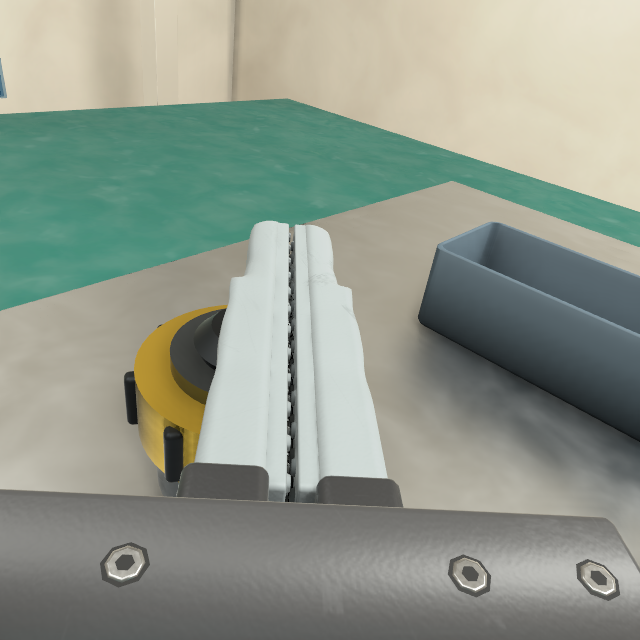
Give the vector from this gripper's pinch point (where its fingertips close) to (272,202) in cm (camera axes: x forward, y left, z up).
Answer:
(34.6, 3.6, 9.1)

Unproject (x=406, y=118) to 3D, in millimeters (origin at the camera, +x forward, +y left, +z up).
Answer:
(1636, -269, 625)

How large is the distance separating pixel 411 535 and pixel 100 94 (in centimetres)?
198.9

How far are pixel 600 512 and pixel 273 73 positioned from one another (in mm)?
2001

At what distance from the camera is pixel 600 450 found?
25.8 cm

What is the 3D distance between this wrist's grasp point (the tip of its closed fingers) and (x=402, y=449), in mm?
121

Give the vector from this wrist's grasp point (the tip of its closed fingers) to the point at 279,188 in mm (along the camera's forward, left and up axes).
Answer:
(383, 32, 114)

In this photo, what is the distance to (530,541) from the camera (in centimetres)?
6.3

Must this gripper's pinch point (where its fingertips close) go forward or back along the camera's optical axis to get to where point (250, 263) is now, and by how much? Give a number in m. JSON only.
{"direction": "back", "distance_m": 0.029}

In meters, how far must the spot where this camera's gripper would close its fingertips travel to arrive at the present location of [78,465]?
0.126

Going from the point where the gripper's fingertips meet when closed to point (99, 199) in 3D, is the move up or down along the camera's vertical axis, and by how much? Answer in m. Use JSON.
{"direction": "up", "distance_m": 0.083}

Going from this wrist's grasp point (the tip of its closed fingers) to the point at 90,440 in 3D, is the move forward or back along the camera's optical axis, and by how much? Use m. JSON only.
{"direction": "forward", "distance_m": 0.055}

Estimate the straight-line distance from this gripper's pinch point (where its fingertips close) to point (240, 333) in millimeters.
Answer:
64

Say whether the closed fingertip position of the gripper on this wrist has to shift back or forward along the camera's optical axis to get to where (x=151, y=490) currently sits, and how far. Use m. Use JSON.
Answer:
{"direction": "forward", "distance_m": 0.038}

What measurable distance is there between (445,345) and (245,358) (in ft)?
0.774

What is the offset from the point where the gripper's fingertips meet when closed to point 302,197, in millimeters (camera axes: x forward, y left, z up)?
(369, 8, 102)

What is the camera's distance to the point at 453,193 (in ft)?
1.907

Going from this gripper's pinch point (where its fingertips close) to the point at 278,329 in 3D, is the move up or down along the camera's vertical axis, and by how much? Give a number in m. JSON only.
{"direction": "down", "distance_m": 0.025}

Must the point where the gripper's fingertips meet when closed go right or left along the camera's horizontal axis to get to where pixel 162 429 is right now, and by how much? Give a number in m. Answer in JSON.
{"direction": "left", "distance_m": 0.040}

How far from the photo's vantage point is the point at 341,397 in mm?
95
